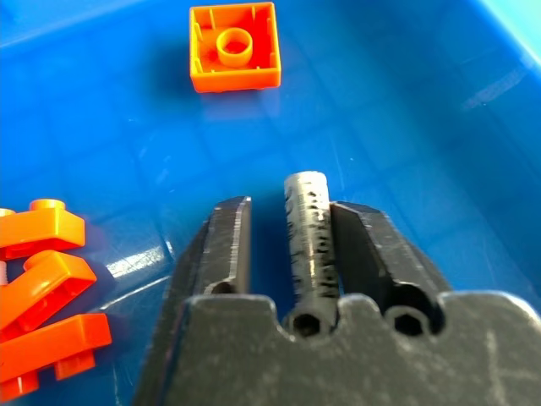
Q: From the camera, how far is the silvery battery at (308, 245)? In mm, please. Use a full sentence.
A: From where the picture was taken, the silvery battery at (308, 245) is about 95 millimetres away.
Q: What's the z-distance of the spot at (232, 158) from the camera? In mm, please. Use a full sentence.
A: From the lens, the spot at (232, 158) is about 118 millimetres away.
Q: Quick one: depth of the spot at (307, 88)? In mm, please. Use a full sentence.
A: The range from the camera to the spot at (307, 88) is 127 millimetres.
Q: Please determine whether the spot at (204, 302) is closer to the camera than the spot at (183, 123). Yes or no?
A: Yes.
